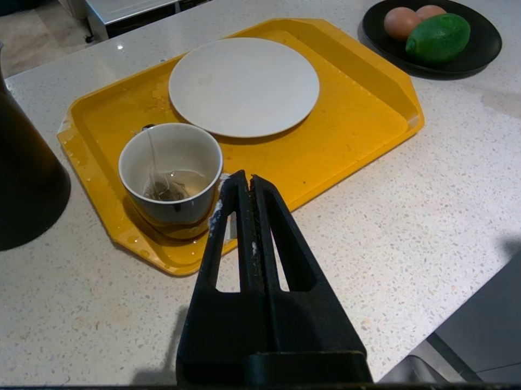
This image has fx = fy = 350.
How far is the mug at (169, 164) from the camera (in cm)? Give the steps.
Physical size ~ 10.0 cm
Opposite edges: (154, 228), (180, 123)
Apparent size = sqrt((180 - 154)**2 + (228 - 123)**2) = 108 px
Depth = focal length * physical size / apparent size = 350 * 10.0 / 108 = 32.4 cm
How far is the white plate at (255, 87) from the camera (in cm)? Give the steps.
Physical size ~ 20.2 cm
Opposite edges: (168, 87), (318, 87)
Apparent size = 318 - 168 = 150 px
Depth = focal length * physical size / apparent size = 350 * 20.2 / 150 = 47.1 cm
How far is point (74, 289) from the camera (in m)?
0.34
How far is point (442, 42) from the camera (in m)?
0.47
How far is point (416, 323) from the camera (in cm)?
32.2
